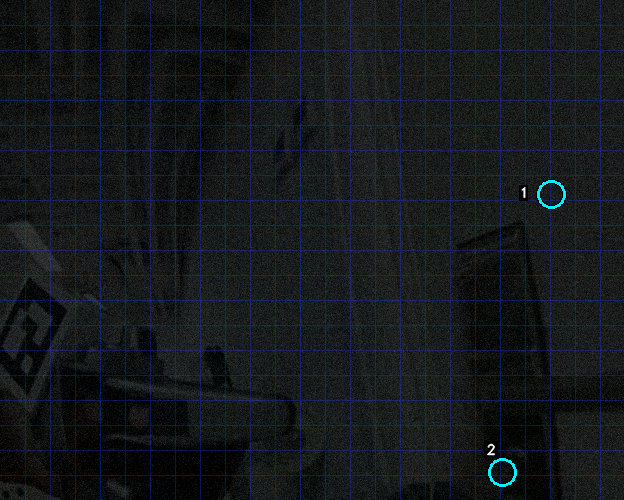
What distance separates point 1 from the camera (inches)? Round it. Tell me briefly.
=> About 7 inches.
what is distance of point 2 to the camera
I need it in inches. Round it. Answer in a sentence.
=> That's 6 inches.
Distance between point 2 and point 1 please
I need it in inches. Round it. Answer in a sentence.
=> My estimate is 9 inches.
